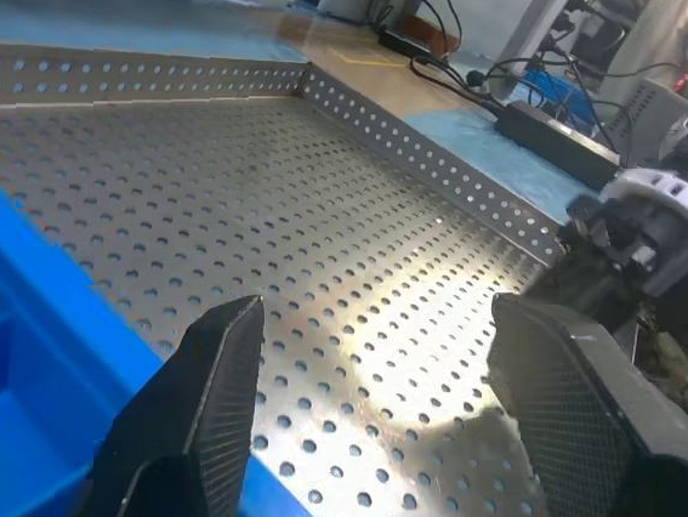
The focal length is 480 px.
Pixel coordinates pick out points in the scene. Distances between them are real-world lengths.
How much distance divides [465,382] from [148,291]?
6.88 inches

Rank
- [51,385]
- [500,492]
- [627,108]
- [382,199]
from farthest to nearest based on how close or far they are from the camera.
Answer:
[627,108] > [382,199] > [500,492] > [51,385]

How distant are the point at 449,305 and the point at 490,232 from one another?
159 millimetres

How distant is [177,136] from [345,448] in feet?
0.854

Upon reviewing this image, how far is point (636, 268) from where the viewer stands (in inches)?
8.95

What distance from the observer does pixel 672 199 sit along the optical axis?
0.227m

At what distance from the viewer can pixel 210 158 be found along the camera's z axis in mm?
345

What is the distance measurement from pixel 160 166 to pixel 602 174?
0.690 meters

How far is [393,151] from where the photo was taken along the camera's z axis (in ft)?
1.633

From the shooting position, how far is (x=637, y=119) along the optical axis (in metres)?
0.995

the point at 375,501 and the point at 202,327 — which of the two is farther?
the point at 375,501

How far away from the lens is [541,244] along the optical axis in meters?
0.450

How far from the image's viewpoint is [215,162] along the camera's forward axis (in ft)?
1.129

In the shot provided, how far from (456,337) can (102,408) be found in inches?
8.60

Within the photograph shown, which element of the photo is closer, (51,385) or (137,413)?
(137,413)

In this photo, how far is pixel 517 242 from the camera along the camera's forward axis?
1.503 feet

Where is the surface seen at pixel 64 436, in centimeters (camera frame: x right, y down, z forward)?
(-8.7, 5.6, 14.3)

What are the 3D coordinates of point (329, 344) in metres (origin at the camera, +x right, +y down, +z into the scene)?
(-0.007, 0.045, 0.245)

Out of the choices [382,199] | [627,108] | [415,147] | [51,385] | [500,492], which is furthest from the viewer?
[627,108]

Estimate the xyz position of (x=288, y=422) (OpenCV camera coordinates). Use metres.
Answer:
(-0.024, 0.070, 0.199)

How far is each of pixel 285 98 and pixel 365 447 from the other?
0.407 metres

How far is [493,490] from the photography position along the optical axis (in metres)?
0.215

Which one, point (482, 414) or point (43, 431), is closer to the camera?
point (43, 431)
